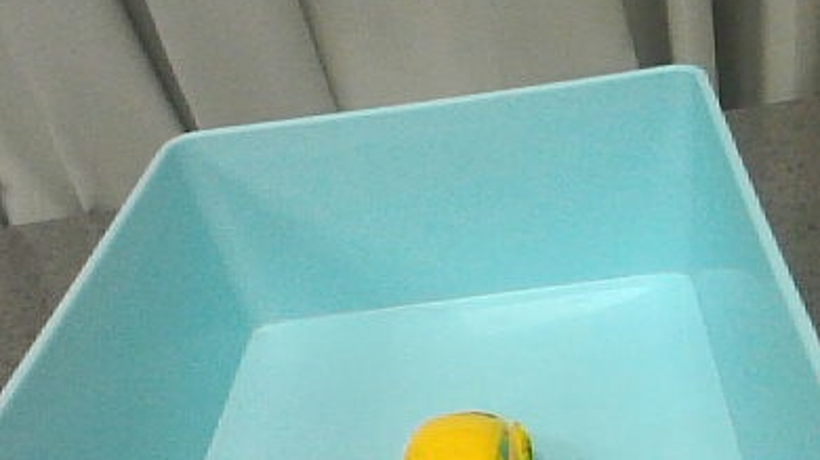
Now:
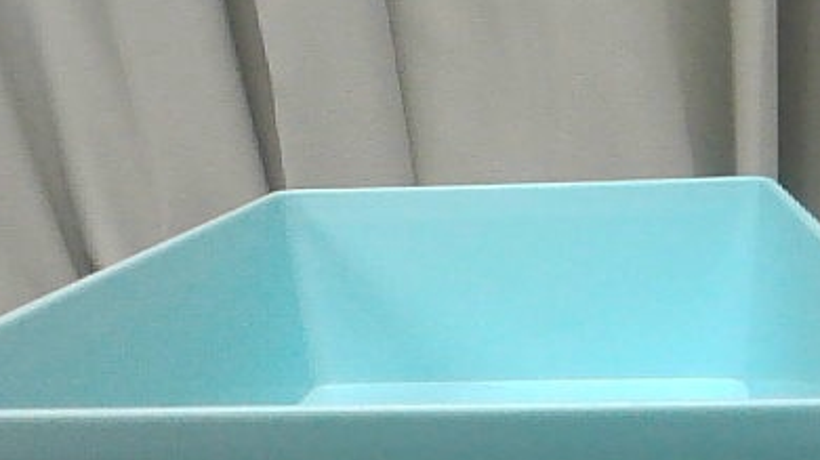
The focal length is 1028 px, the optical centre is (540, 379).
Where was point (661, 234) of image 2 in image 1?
[591, 135]
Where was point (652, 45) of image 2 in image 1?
out of view
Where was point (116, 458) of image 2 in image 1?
out of view
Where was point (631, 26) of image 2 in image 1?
out of view
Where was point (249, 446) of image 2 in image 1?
out of view
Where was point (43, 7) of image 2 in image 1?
out of view
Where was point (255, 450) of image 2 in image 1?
out of view
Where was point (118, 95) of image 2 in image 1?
out of view
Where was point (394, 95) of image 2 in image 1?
out of view
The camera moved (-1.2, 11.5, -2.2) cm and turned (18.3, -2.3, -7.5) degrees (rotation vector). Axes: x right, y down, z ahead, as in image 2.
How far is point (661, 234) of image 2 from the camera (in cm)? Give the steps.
Match in image 1: (591, 135)
Lens distortion: small
Corrected for the turn = (591, 135) rotated by (-18.3, 2.3, 7.5) degrees = (641, 478)
Disparity in y = 478 − 234 = 244 px
Pixels from centre = 478 − 379 = 99 px
Depth = (focal length × move down − pixels from centre × move ahead) ÷ disparity = (1028 × 11.5 − 99 × (-2.2)) ÷ 244 = (11822 − (-217.8)) ÷ 244 = 12039.8 ÷ 244 = 49.3 cm
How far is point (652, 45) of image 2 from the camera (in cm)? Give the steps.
Match in image 1: out of view, so can't triangulate
Estimated depth ≈ 63.7 cm
